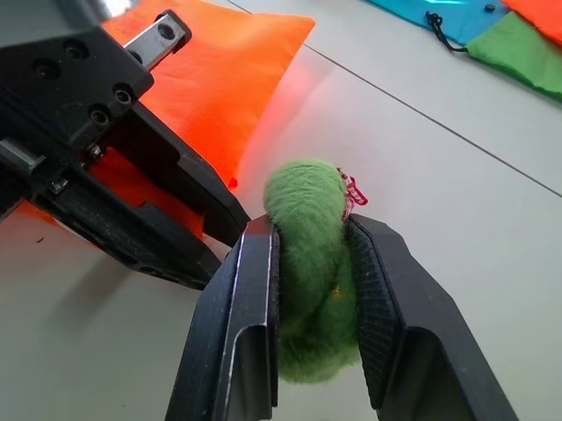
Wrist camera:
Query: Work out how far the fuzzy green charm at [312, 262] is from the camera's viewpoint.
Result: Maybe 78 mm.
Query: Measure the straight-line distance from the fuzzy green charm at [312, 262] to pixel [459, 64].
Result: They're about 299 mm apart.
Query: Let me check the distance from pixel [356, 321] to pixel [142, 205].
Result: approx 70 mm
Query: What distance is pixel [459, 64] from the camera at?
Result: Pixel [459, 64] sits about 297 mm away.
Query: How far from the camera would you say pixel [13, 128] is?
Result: The camera is 86 mm from pixel [13, 128].
